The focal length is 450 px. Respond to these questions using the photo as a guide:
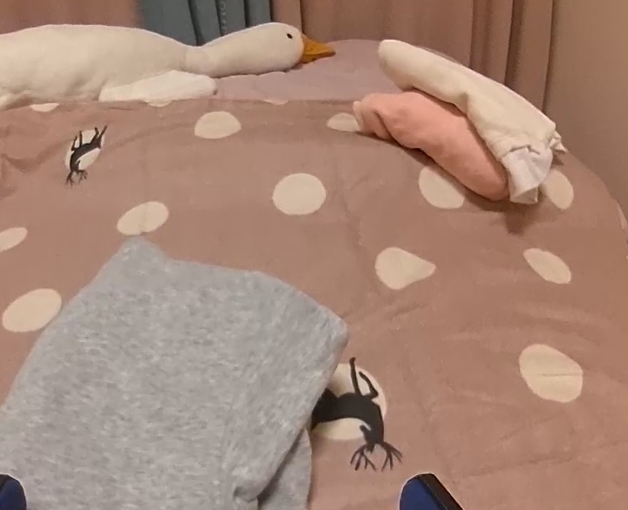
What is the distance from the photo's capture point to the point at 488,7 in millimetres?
1171

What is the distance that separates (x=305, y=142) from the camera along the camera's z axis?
1.982 ft

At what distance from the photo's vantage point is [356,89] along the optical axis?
32.96 inches

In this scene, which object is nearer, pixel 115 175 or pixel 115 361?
pixel 115 361

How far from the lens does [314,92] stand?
82.2 cm

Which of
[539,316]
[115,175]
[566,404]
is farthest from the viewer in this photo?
[115,175]

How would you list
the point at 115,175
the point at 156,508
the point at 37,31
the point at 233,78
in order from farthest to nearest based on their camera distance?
the point at 233,78 → the point at 37,31 → the point at 115,175 → the point at 156,508

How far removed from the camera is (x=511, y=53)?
126.1 centimetres

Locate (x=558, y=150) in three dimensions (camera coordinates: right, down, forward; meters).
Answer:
(0.374, -0.174, 0.599)

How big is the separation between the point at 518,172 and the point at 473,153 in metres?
0.06

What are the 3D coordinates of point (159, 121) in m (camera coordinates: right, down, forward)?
(-0.216, -0.206, 0.618)

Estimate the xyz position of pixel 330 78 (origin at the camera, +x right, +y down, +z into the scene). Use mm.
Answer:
(50, -379, 912)

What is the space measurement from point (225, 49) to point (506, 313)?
78.8 centimetres

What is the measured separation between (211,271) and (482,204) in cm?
39.3

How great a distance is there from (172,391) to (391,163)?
1.426 ft

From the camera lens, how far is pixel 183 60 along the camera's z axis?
83.5cm

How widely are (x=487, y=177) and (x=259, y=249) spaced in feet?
0.98

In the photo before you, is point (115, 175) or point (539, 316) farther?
point (115, 175)

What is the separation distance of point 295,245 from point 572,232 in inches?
15.44

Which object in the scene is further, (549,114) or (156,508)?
(549,114)

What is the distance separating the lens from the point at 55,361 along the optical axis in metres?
0.24

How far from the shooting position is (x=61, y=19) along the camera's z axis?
3.534 ft

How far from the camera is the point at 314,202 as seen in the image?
1.810ft
